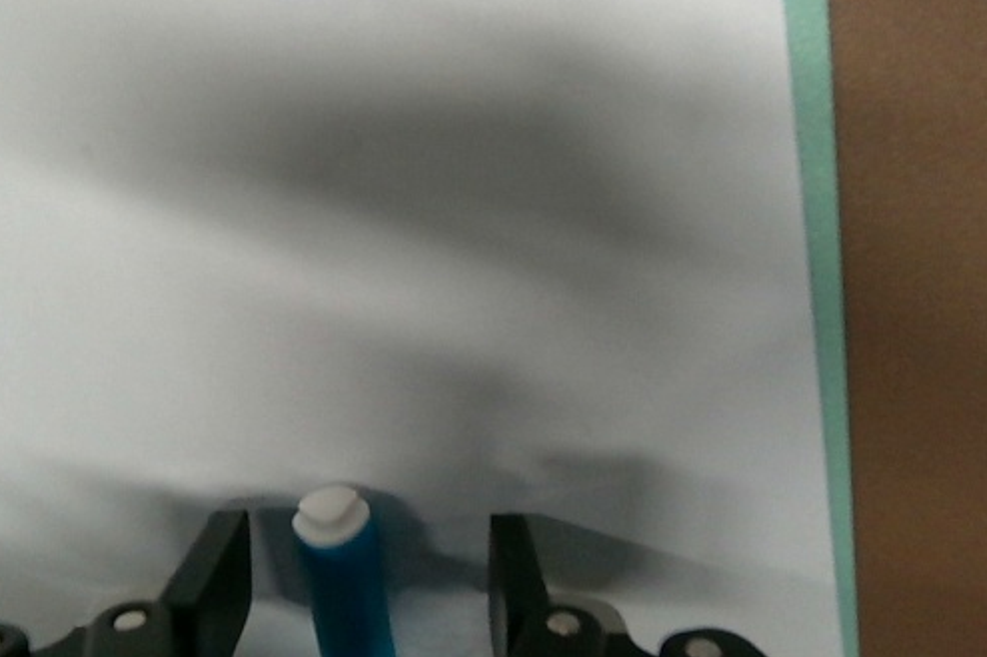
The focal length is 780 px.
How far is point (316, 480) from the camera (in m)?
0.16
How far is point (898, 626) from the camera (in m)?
0.16
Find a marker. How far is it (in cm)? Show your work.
Position in the image: (350, 614)
Edge pixels: (315, 629), (390, 616)
Apparent size = √((390 - 315)² + (629 - 616)²) = 76 px
True size ≈ 1.5 cm
Distance = focal length × true size / apparent size = 780 × 1.5 / 76 = 15.4 cm
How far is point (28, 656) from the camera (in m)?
0.11
